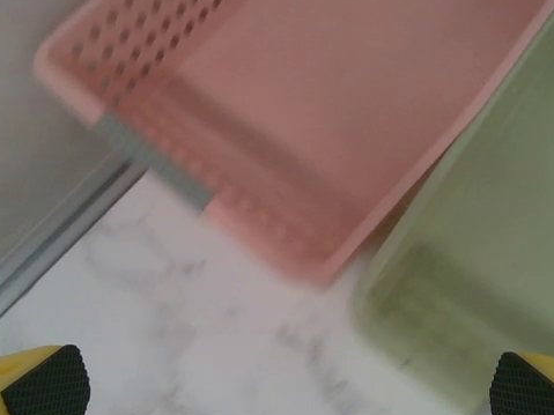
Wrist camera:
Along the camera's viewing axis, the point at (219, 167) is 312 mm out.
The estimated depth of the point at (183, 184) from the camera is 217 mm.
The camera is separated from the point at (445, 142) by 207 mm.
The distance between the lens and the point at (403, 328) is 258 mm.
